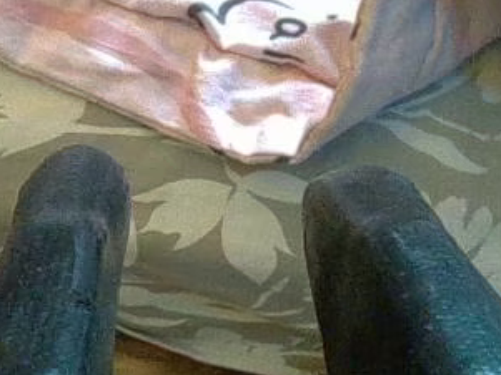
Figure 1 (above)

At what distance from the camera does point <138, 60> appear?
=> About 29.4 cm.
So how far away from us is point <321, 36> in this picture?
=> Estimated at 28.3 cm.
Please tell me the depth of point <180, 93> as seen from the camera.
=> Point <180, 93> sits about 29.4 cm away.
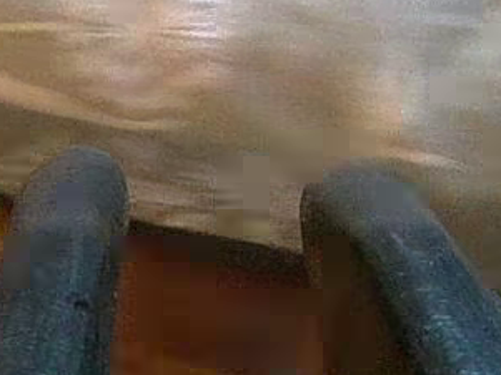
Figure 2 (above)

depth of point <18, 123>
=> Approximately 33.4 cm.
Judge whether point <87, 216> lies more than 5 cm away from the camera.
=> yes
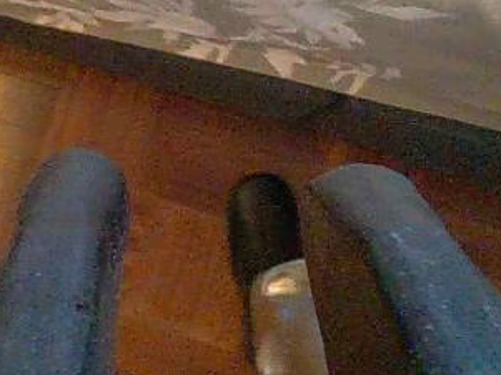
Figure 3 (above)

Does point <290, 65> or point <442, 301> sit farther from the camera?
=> Point <290, 65> is deeper.
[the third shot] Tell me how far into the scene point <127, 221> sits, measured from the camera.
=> 9.4 cm.
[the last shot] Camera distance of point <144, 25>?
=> I'd say 39.9 cm.
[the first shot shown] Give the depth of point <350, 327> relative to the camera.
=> Roughly 8.4 cm.
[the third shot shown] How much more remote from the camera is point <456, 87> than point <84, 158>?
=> Just about 26.2 cm.
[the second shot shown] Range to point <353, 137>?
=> Around 32.0 cm.
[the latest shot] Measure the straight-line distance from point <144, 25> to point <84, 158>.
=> My estimate is 32.2 cm.
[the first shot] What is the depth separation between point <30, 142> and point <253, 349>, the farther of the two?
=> Point <253, 349> is 16.9 cm farther back.
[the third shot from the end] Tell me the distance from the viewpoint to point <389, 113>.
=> 30.3 cm or so.
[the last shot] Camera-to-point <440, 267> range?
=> Its depth is about 7.3 cm.
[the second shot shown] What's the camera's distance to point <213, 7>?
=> Around 30.9 cm.
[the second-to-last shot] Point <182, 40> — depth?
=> Looks like 31.0 cm.
